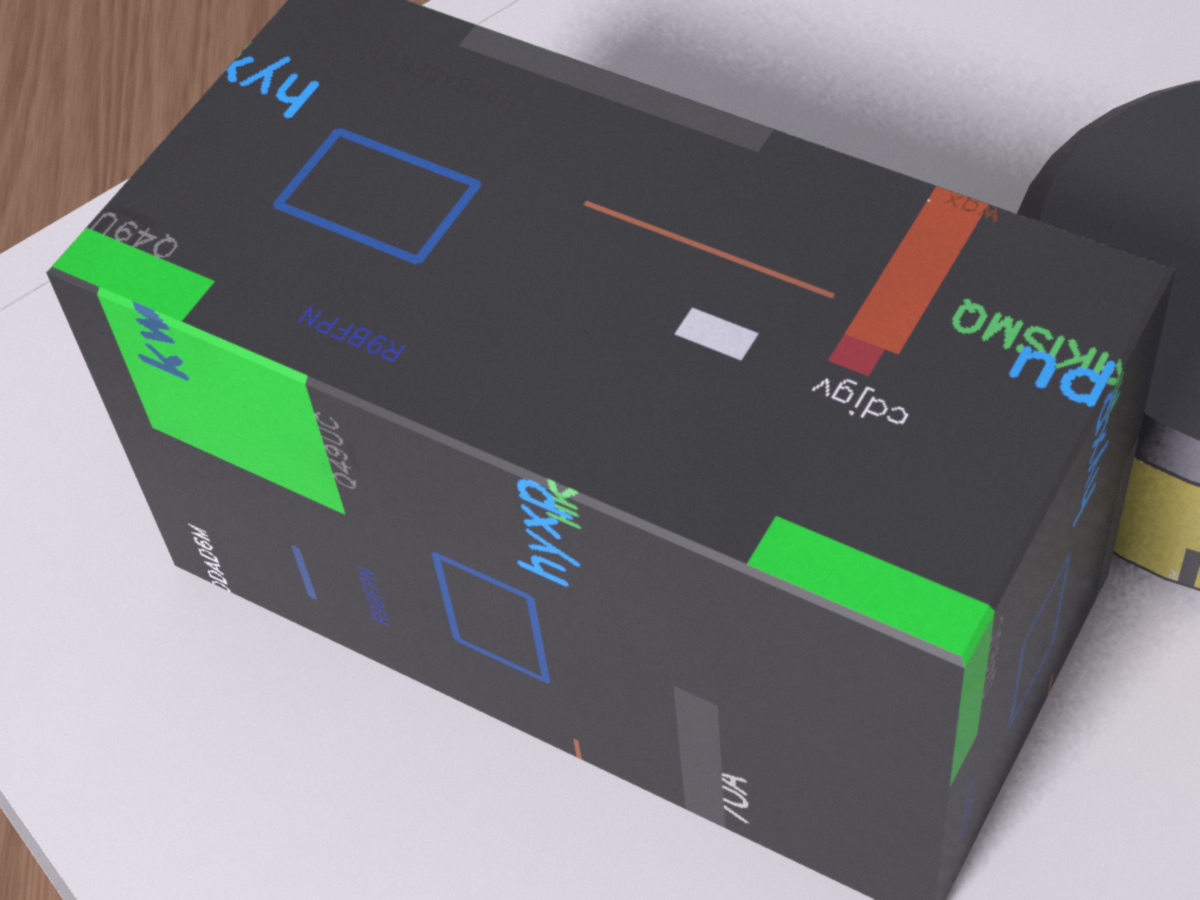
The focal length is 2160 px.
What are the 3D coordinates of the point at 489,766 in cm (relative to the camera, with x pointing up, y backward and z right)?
(-4.8, -32.5, -1.7)

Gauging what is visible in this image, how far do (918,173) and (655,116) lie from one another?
104 mm

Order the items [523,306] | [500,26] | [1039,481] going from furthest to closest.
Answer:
[500,26], [523,306], [1039,481]

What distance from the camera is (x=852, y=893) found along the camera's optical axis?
0.309 m

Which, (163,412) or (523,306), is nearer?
(523,306)

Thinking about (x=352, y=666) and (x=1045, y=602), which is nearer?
(x=1045, y=602)

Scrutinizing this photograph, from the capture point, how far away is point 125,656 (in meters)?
0.341

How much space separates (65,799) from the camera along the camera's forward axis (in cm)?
32.7

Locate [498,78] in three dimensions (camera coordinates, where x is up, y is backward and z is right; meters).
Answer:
(0.052, -0.303, -0.014)

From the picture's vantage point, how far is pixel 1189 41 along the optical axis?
40.2cm

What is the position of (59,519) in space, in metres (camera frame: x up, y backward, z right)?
(-0.012, -0.358, -0.090)

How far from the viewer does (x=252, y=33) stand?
1119mm

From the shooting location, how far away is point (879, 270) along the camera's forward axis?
27.8cm

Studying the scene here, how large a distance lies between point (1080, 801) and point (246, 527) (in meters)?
0.129

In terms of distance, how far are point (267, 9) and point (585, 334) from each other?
0.896 metres

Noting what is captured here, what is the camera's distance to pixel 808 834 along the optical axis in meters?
0.302

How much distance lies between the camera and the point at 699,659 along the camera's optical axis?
0.911 feet

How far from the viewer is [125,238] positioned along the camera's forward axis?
0.291m

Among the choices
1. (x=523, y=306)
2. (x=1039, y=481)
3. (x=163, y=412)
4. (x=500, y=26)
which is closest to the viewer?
(x=1039, y=481)

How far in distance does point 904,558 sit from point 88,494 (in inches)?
6.38

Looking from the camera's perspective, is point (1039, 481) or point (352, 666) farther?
point (352, 666)

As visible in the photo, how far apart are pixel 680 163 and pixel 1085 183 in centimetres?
7.9

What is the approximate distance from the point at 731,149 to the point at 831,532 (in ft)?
0.207
